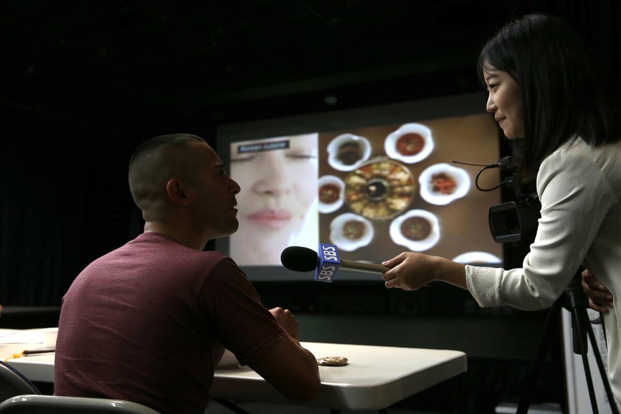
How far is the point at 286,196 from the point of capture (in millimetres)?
4750

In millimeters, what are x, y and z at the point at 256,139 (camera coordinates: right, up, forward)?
(-496, 615, 4988)

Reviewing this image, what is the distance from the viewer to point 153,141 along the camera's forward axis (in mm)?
1259

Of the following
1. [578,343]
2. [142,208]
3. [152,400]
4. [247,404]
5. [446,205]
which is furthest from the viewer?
[446,205]

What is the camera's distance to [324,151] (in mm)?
4664

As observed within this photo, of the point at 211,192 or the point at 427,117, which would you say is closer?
the point at 211,192

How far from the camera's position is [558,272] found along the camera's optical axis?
1024 millimetres

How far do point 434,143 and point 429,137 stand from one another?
63mm

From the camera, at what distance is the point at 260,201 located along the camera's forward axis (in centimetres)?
487

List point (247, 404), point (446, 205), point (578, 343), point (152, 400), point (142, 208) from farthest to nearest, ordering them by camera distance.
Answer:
point (446, 205) > point (247, 404) > point (578, 343) > point (142, 208) > point (152, 400)

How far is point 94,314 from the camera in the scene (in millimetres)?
1017

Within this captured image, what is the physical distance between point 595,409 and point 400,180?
2.87 metres

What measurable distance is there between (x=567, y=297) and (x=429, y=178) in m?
2.65

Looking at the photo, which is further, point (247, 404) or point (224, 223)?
point (247, 404)

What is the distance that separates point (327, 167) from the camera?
15.2ft

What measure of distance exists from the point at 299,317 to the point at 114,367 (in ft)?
13.0

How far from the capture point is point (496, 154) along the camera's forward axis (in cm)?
407

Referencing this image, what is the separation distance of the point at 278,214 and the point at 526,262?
3748 millimetres

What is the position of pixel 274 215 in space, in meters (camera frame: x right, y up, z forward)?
(-0.32, -0.08, 4.78)

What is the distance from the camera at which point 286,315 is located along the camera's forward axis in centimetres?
122

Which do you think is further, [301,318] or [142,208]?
[301,318]

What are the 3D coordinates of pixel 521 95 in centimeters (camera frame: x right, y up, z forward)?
(45, 24, 115)

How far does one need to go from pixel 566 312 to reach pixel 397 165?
198 centimetres
